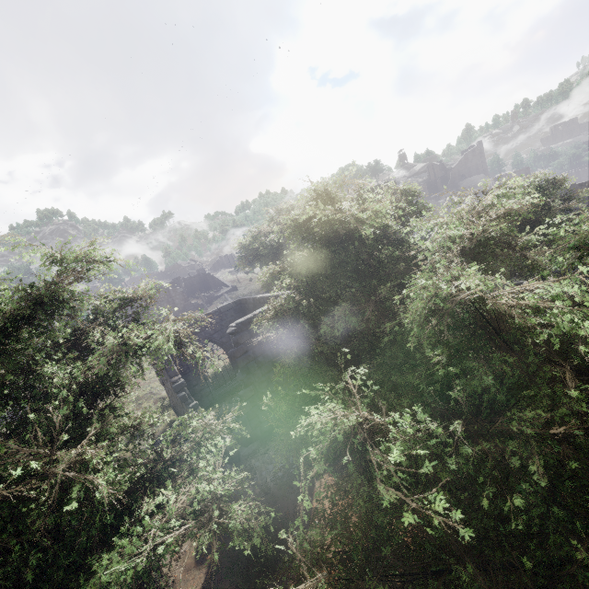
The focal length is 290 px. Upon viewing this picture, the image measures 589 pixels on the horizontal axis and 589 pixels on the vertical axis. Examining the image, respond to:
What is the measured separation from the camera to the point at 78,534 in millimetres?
3732

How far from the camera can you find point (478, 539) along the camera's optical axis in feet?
11.4

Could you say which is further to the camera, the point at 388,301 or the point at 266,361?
the point at 266,361

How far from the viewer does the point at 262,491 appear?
30.7ft

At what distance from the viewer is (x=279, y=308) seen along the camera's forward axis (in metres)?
9.06

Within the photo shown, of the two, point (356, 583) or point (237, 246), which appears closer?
point (356, 583)

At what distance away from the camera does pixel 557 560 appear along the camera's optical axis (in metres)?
2.68

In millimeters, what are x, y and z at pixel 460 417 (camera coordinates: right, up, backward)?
(1465, -1084, -2598)

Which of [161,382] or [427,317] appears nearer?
[427,317]

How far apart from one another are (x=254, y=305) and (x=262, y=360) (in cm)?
519

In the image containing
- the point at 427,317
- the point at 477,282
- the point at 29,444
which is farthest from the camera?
the point at 29,444

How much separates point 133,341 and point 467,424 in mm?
5191

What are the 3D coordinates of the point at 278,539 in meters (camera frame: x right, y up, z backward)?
(-0.42, -6.42, -7.71)

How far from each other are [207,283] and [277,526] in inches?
2047

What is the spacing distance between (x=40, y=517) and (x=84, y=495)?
2.03 feet

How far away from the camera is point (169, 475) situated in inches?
190

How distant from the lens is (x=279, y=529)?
7.95 meters

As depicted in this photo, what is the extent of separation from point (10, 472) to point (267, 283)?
2140 centimetres

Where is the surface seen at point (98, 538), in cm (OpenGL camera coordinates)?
(-231, -288, -347)

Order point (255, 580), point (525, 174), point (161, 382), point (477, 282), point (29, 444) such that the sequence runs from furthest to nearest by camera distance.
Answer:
1. point (525, 174)
2. point (161, 382)
3. point (255, 580)
4. point (29, 444)
5. point (477, 282)

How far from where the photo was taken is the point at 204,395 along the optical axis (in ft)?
52.5

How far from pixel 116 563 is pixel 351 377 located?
16.4 feet

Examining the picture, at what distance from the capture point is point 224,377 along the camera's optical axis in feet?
55.8
